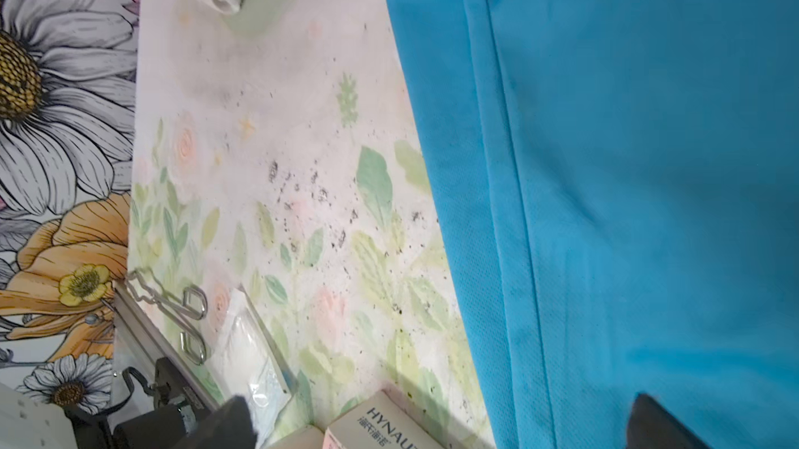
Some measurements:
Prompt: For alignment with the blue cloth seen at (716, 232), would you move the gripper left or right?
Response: right

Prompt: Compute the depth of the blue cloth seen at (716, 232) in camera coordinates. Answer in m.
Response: about 0.139 meters

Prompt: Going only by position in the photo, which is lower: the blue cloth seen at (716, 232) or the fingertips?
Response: the fingertips

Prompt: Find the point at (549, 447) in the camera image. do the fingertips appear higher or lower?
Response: higher

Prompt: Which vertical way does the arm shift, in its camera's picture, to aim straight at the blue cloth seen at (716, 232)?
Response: up

